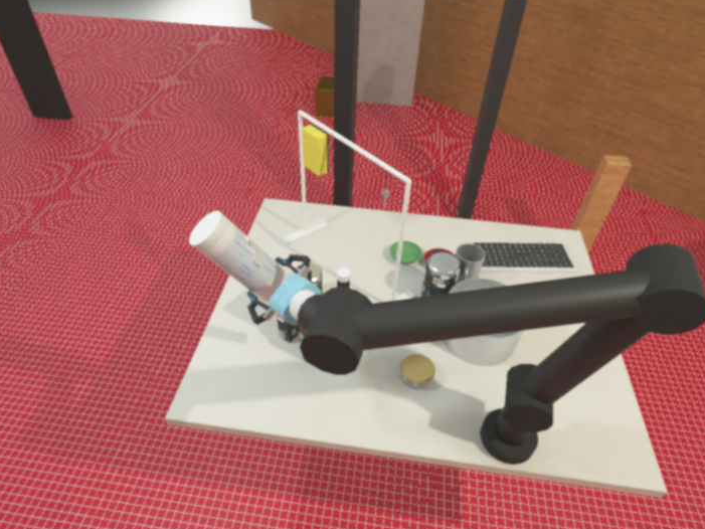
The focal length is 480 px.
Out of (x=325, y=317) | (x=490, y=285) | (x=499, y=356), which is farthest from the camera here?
(x=490, y=285)

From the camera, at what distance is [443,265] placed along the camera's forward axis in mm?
1246

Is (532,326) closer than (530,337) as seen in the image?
Yes

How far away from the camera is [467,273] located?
1316 millimetres

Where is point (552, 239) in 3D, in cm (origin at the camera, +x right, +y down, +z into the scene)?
(64.9, -8.0, 157.9)

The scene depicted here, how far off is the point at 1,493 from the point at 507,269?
6.025ft

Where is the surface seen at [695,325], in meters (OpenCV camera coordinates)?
(0.469, 0.083, 0.667)

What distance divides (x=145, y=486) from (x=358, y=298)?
4.537 ft

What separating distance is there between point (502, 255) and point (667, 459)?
1.073 meters

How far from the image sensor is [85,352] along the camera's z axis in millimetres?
2047

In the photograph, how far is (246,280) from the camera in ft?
2.937

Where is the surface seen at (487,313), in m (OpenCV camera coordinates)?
(0.189, 0.068, 0.678)

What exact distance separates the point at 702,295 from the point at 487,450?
0.559m

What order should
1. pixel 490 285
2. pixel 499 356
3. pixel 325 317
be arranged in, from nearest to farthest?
pixel 325 317 → pixel 499 356 → pixel 490 285

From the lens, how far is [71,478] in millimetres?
1656

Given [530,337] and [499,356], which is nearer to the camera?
[499,356]

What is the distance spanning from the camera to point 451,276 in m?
1.239

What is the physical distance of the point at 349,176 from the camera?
7.894 feet

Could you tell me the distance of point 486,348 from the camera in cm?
115.2

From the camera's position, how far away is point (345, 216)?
163.3 cm

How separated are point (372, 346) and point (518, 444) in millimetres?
512

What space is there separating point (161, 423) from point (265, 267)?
4.056ft
